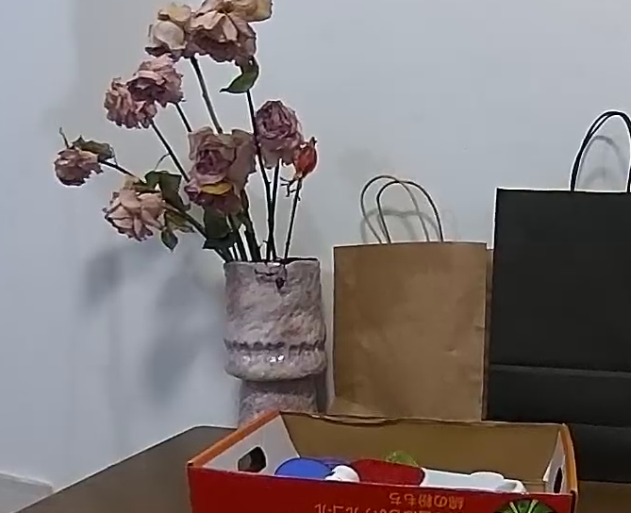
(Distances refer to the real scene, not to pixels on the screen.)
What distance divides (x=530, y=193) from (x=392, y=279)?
0.676 ft

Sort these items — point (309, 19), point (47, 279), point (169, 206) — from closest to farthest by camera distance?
point (169, 206) → point (309, 19) → point (47, 279)

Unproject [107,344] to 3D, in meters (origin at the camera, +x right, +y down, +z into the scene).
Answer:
(-0.338, 0.135, 1.099)

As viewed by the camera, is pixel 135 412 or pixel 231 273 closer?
pixel 231 273

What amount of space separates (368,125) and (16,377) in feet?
2.512

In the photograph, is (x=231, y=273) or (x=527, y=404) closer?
(x=527, y=404)

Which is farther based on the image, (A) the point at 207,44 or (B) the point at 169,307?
(B) the point at 169,307

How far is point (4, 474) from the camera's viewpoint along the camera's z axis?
3.924 ft

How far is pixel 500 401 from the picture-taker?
758mm

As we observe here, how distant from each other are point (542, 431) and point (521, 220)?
235mm

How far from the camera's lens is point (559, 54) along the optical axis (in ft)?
2.753

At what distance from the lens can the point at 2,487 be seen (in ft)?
3.932

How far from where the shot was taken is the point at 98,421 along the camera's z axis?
111.3 cm

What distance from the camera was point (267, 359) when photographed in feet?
2.790

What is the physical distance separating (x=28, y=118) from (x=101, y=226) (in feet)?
0.878

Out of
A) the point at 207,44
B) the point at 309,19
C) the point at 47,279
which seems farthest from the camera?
the point at 47,279

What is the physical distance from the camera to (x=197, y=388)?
40.83 inches

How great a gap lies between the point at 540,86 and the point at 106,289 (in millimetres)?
721

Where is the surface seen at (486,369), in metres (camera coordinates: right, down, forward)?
(0.202, 0.132, 0.805)

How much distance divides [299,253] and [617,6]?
545 millimetres

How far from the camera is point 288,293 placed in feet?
2.803

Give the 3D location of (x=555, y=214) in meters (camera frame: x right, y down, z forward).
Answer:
(0.263, -0.051, 0.747)

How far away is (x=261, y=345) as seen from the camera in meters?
0.852
